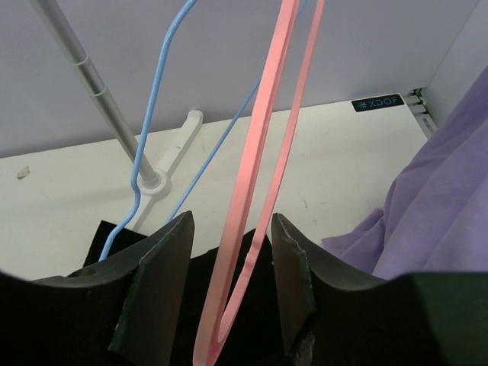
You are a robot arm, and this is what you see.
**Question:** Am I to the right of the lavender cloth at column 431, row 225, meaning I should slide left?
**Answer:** no

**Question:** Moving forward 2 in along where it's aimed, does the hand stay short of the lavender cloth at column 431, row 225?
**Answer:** yes

